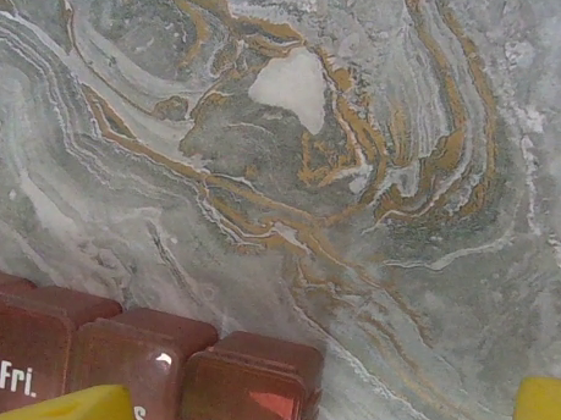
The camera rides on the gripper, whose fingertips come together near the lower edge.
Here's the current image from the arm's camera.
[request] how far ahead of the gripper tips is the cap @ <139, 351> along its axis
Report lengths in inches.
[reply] It's 0.7 inches.
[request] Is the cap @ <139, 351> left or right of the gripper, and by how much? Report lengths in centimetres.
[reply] I'd say 4.2 centimetres left.
